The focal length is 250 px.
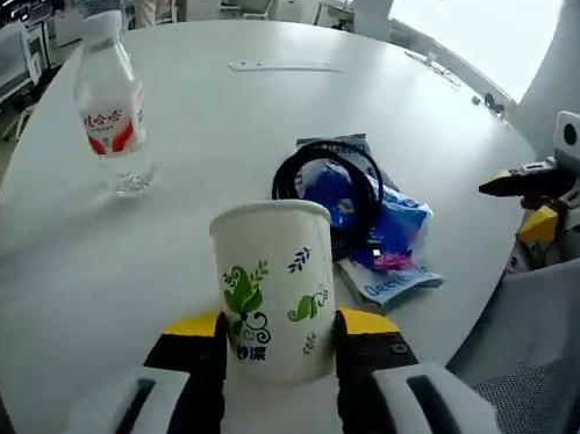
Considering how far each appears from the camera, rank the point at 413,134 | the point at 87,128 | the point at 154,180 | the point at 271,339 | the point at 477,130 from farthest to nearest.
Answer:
the point at 477,130 → the point at 413,134 → the point at 154,180 → the point at 87,128 → the point at 271,339

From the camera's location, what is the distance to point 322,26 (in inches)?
97.47

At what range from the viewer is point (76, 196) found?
0.191 metres

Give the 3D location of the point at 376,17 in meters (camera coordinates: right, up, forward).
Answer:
(0.619, 1.374, 1.206)

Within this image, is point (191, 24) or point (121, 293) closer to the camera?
point (121, 293)

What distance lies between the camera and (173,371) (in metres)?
0.062

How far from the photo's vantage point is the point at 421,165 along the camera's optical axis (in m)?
0.361

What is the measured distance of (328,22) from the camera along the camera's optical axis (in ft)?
7.942

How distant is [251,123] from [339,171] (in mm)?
155

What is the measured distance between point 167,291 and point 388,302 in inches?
7.69

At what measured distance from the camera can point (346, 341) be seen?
0.273 ft

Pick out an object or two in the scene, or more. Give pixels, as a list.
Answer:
- black cable coil [327,178]
- water bottle [112,103]

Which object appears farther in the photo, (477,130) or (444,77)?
(444,77)

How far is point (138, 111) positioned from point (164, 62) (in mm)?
390

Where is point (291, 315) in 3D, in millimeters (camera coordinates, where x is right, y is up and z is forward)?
(1, -39, 91)

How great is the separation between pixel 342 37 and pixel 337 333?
3.931 ft

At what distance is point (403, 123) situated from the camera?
1.445 feet

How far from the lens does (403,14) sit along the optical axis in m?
1.854
